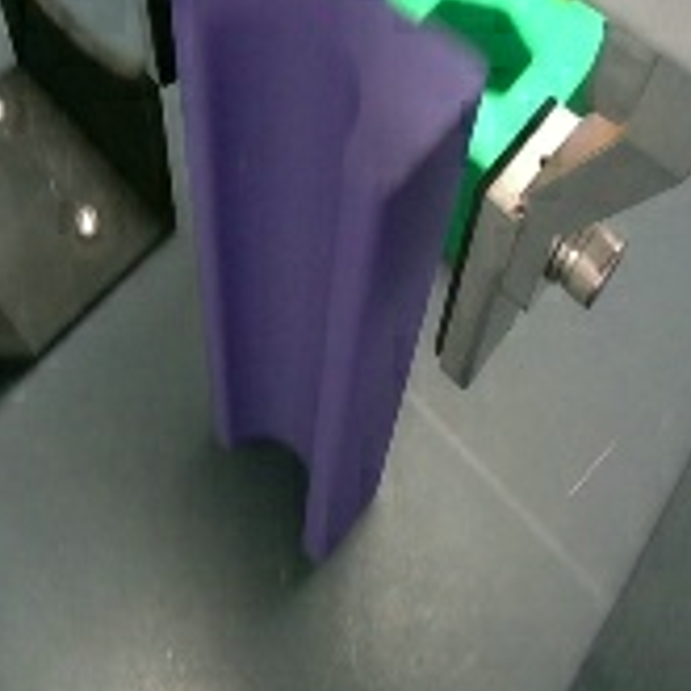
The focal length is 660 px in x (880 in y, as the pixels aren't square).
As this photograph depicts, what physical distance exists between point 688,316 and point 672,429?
4.7 cm

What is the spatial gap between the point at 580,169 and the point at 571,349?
197mm

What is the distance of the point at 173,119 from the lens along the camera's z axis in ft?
1.050

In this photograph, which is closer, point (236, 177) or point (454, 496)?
point (236, 177)

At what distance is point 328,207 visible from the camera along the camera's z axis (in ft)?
0.521

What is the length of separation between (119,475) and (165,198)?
91mm

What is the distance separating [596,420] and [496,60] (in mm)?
134

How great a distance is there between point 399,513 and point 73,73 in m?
0.196

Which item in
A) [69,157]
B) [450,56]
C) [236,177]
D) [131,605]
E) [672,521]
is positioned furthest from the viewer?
[69,157]

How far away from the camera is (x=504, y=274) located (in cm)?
12.0

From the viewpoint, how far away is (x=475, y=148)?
26.1cm

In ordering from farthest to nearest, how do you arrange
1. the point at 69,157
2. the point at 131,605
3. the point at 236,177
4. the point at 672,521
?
the point at 69,157
the point at 672,521
the point at 131,605
the point at 236,177

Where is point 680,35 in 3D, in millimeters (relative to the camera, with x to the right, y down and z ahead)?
(35, -24, 70)

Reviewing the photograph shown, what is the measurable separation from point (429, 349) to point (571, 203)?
6.91 inches

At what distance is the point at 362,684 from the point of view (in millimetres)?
224

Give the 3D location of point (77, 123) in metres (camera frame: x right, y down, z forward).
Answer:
(-0.129, -0.080, 0.298)

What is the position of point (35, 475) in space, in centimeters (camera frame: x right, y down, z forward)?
(-11.7, 3.7, 23.9)

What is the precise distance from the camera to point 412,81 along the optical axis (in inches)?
4.94

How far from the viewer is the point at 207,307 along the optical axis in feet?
0.637

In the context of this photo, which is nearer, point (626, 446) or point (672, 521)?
point (672, 521)

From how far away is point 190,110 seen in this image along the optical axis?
143 millimetres

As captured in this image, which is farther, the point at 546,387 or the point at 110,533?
the point at 546,387

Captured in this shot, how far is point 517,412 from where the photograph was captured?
0.897 feet
